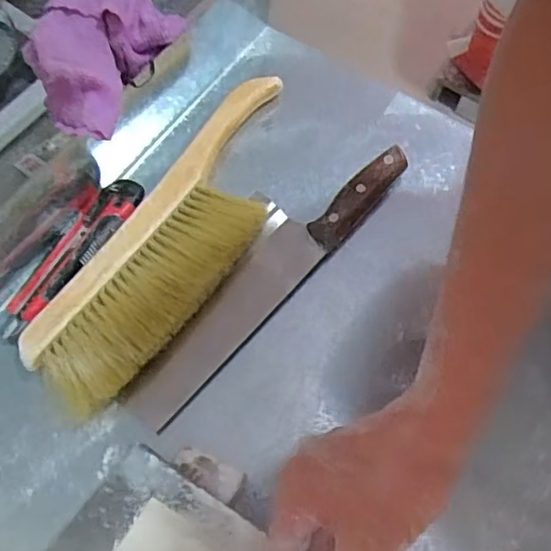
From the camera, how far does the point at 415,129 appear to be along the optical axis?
58.2 cm

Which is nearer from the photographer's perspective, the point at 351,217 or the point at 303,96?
the point at 351,217

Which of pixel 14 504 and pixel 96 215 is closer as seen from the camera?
pixel 14 504

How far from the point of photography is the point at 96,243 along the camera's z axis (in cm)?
49.3

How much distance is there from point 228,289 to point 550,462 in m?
0.287

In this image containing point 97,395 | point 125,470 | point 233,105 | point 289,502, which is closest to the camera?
point 289,502

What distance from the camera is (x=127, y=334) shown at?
445 millimetres

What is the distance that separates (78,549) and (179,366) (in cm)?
14.5

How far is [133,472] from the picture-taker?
390mm

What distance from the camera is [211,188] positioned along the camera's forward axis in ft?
1.693

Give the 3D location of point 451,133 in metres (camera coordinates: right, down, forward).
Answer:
(0.176, -0.142, 0.581)

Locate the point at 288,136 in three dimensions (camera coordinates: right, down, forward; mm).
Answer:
(13, -136, 578)

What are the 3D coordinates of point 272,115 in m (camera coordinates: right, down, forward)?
(-0.003, -0.158, 0.583)

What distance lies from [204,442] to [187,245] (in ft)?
0.513

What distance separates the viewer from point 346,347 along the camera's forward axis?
47.6 cm

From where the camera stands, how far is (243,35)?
62.0 cm

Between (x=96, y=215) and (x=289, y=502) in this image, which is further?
(x=96, y=215)

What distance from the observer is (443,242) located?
1.751 ft

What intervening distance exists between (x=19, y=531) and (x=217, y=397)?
0.165 m

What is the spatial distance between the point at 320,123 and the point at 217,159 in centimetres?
11.7

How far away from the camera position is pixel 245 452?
0.447 meters

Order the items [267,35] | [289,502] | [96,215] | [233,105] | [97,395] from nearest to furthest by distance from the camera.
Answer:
[289,502] → [97,395] → [96,215] → [233,105] → [267,35]

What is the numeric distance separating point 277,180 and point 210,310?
0.474 feet
